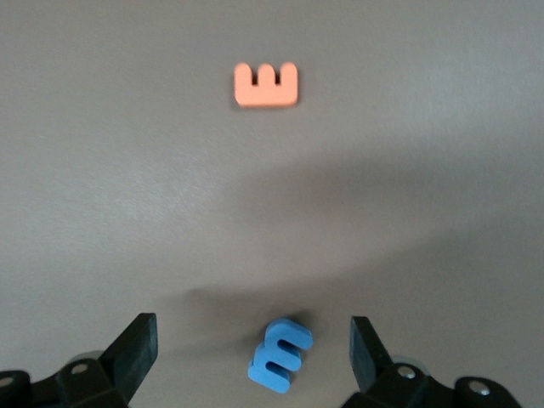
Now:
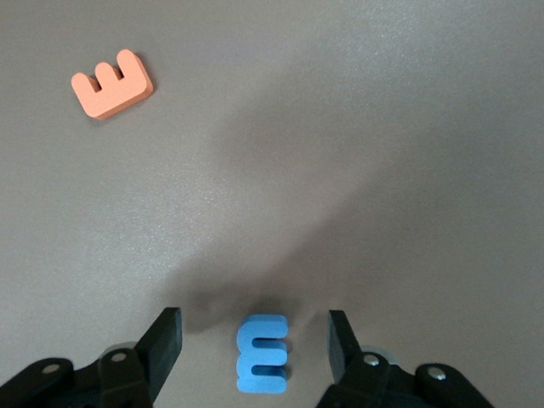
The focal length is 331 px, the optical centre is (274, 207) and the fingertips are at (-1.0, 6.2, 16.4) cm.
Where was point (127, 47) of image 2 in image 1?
[293, 60]
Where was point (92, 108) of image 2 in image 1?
[241, 95]
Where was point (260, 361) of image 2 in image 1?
[276, 360]
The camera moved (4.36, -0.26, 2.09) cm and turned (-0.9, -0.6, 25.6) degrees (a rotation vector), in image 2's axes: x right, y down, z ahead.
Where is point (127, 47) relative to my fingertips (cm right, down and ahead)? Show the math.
In image 1: (293, 60)
Lens distortion: small
With the camera's turn undone = (293, 60) rotated by (0.9, 0.6, -25.6) degrees = (230, 59)
Shift in x = 230 − 127 = 103 px
Pixels from centre = 230 − 274 = -44 px
Depth = (focal length × move right − pixels from centre × move ahead) ÷ shift = (331 × 4.36 − (-44) × 2.09) ÷ 103 = (1443.16 − (-91.96)) ÷ 103 = 1535.12 ÷ 103 = 14.9 cm
Right of the camera = (x − centre x) × depth ÷ focal length = (127 − 274) × 14.9 ÷ 331 = -6.6 cm
Down from the camera = (y − centre y) × depth ÷ focal length = (47 − 207) × 14.9 ÷ 331 = -7.2 cm
Offset = (right, down, depth) − fingertips = (-6.6, -7.2, 14.9) − (-1.0, 6.2, 16.4) = (-5.6, -13.4, -1.5) cm
Is that point where the fingertips would close? no
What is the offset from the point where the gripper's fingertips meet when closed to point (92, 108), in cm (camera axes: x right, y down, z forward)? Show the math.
In image 1: (241, 95)
Lens distortion: small
With the camera's turn undone = (241, 95) rotated by (0.9, 0.6, -25.6) degrees = (198, 114)
Shift in x = 198 − 92 = 106 px
Pixels from centre = 198 − 274 = -76 px
Depth = (focal length × move right − pixels from centre × move ahead) ÷ shift = (331 × 4.36 − (-76) × 2.09) ÷ 106 = (1443.16 − (-158.84)) ÷ 106 = 1602 ÷ 106 = 15.1 cm
Right of the camera = (x − centre x) × depth ÷ focal length = (92 − 274) × 15.1 ÷ 331 = -8.3 cm
Down from the camera = (y − centre y) × depth ÷ focal length = (108 − 207) × 15.1 ÷ 331 = -4.5 cm
Offset = (right, down, depth) − fingertips = (-8.3, -4.5, 15.1) − (-1.0, 6.2, 16.4) = (-7.3, -10.7, -1.3) cm
Is that point where the fingertips would close? no
